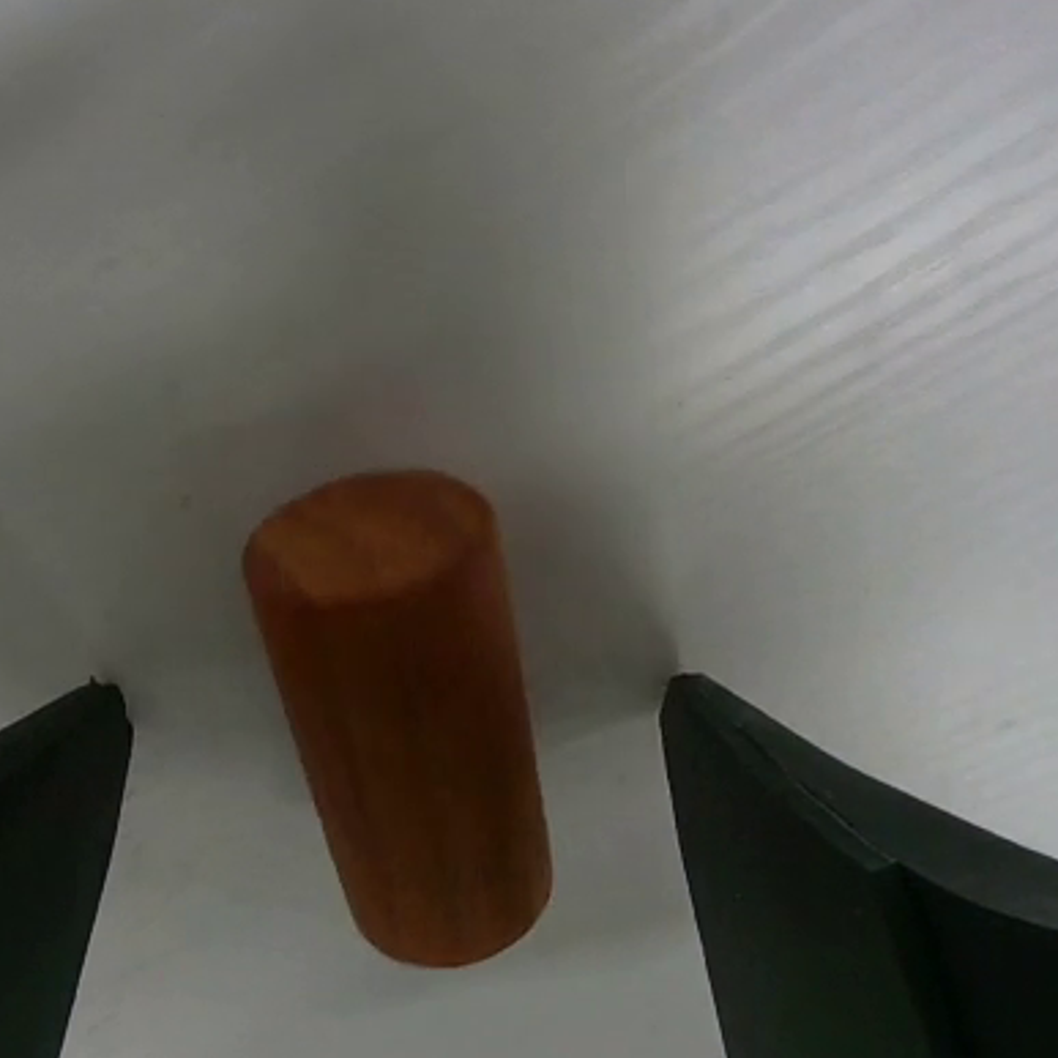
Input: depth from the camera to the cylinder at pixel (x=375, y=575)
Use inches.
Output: Around 4.8 inches.
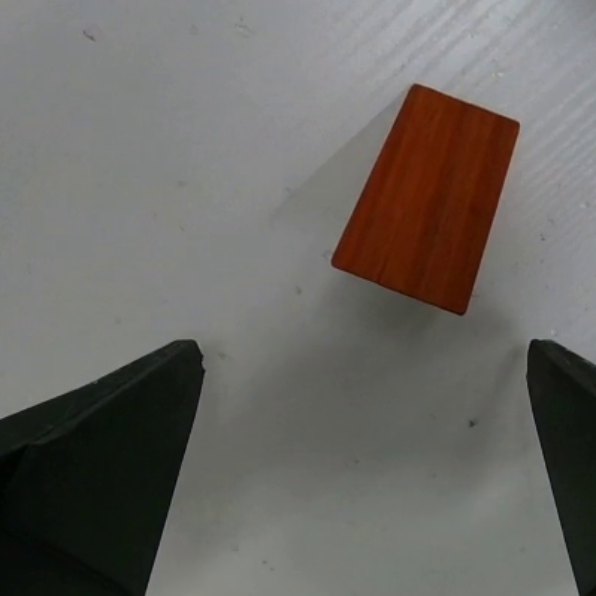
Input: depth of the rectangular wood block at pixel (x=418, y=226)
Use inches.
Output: Around 4.9 inches.
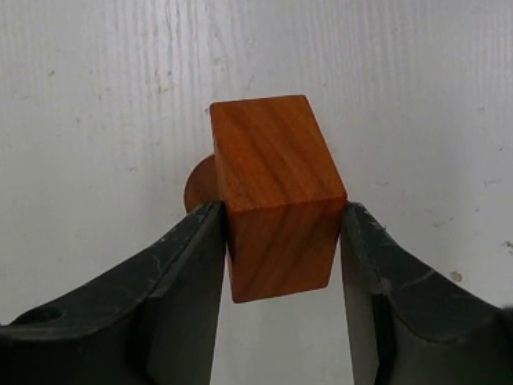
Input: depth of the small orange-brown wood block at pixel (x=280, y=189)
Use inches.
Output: Around 5.2 inches.
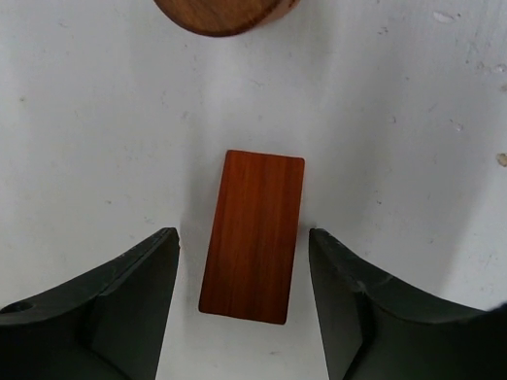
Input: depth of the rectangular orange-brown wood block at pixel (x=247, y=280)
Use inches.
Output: Around 4.9 inches.
